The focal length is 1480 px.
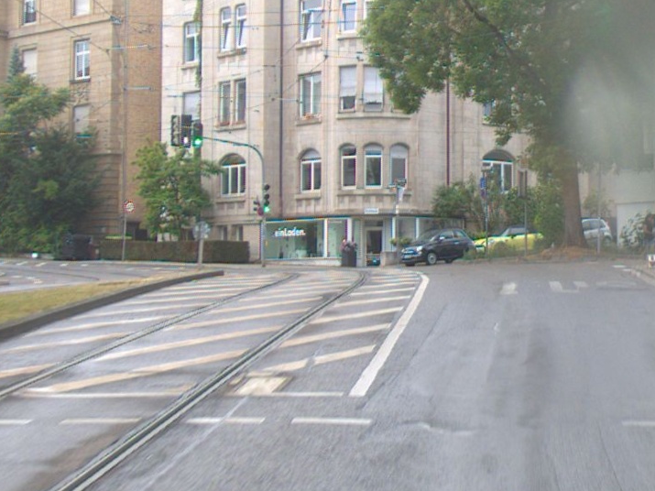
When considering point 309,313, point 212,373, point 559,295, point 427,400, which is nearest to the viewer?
point 427,400

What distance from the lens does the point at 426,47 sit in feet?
191

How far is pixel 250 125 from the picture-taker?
76.9 metres

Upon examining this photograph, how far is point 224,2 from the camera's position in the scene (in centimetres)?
7894

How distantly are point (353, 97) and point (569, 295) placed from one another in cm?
5266

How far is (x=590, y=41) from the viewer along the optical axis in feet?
149

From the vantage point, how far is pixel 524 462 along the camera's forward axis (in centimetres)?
874

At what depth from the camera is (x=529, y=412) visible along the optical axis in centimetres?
1037

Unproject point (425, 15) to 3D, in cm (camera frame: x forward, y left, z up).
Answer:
(5171, -341, 770)

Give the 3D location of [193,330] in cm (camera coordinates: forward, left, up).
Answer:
(1648, 143, -86)

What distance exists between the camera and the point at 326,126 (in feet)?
243

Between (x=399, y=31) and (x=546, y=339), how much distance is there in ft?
129

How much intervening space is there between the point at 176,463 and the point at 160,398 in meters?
2.61

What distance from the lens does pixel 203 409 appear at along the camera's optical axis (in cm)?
1090

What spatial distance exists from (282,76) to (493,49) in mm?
27483

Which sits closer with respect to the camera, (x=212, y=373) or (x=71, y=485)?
(x=71, y=485)

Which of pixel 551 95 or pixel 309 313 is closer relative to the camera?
pixel 309 313

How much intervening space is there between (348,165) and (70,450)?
230 feet

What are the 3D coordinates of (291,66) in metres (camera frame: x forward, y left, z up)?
(76.34, 1.81, 8.72)

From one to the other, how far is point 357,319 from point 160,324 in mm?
2216

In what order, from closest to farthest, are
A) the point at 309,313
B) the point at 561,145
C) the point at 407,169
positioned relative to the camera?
the point at 309,313
the point at 561,145
the point at 407,169

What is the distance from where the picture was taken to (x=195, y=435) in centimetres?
983

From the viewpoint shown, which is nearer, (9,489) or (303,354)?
(9,489)
